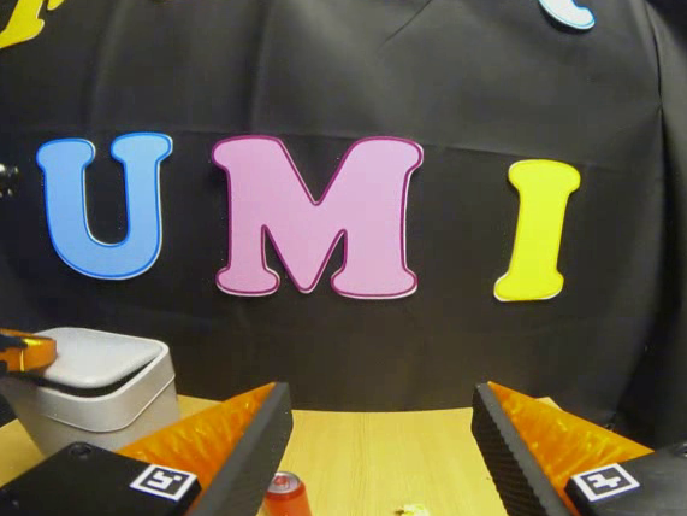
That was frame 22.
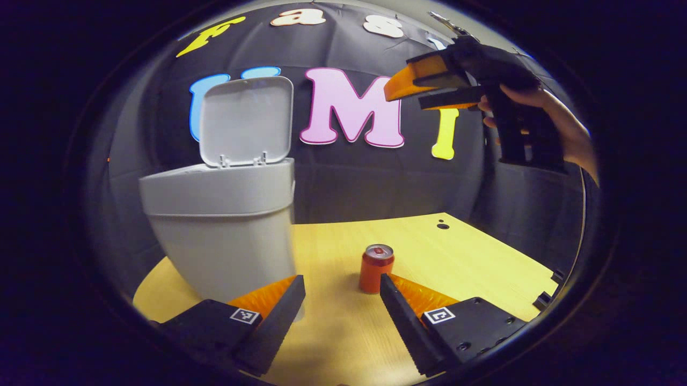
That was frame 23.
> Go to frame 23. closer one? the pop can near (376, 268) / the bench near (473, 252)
the pop can
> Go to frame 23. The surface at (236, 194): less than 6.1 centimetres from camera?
no
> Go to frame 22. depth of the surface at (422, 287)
around 66.5 centimetres
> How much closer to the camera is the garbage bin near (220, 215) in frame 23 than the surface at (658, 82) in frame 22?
45.8 centimetres
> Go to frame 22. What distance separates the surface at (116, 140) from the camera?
around 57.4 centimetres
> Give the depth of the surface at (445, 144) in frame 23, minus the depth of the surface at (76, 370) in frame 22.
29.0 centimetres
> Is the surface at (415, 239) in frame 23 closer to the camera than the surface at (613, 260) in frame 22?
yes
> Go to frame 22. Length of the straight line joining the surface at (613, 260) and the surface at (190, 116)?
around 89.0 centimetres
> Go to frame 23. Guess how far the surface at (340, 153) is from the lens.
around 54.9 centimetres
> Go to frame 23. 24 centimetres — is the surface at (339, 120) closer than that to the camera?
no
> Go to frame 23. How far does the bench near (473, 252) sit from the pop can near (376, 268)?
around 41.1 centimetres
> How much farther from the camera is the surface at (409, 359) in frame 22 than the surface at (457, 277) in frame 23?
37.2 centimetres
